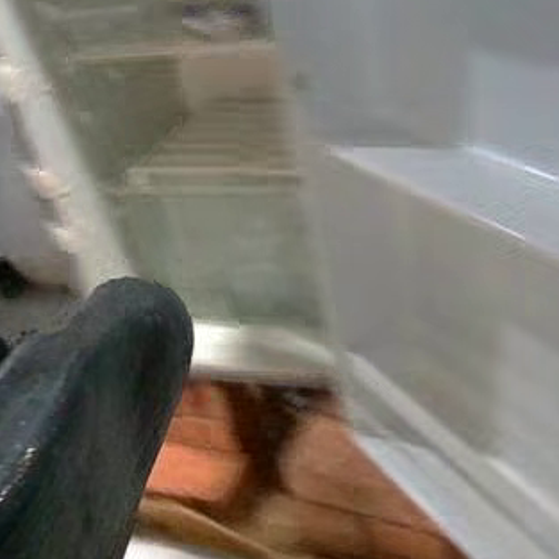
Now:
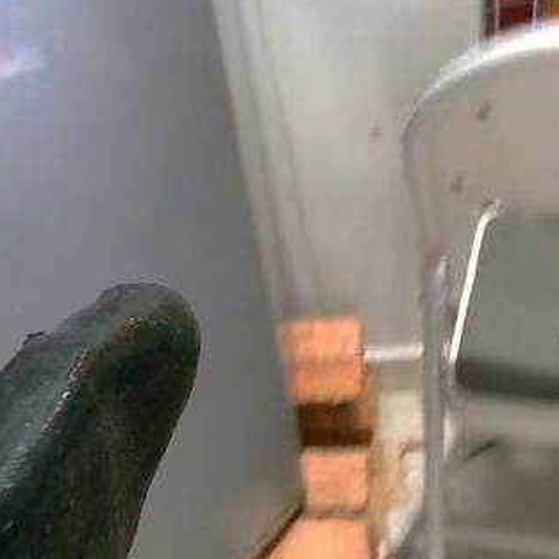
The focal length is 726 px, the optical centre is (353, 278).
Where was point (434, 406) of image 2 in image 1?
hidden
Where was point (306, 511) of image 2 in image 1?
hidden
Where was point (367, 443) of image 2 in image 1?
hidden
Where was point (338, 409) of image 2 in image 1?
hidden
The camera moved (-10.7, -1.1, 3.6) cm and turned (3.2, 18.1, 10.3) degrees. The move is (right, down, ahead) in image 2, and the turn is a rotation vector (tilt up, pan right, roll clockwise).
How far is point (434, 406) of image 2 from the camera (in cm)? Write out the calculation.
Match in image 1: hidden, so can't triangulate
Depth by eye ≈ 76.5 cm
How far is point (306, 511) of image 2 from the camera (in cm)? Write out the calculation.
Match in image 1: hidden, so can't triangulate
Depth by eye ≈ 84.4 cm
